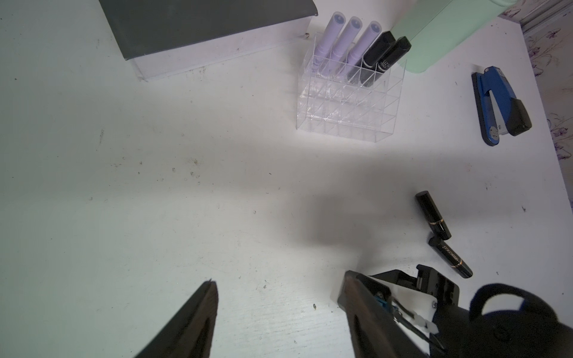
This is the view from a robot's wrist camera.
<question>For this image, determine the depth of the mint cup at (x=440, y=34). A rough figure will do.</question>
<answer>Depth: 33cm.</answer>
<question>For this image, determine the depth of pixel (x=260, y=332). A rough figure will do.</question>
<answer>Depth: 25cm.</answer>
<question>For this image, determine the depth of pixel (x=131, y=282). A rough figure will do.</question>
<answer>Depth: 22cm.</answer>
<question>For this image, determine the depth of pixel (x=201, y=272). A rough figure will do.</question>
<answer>Depth: 24cm.</answer>
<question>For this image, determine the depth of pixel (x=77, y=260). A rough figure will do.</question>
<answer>Depth: 21cm.</answer>
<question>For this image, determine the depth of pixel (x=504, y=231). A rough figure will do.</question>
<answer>Depth: 39cm.</answer>
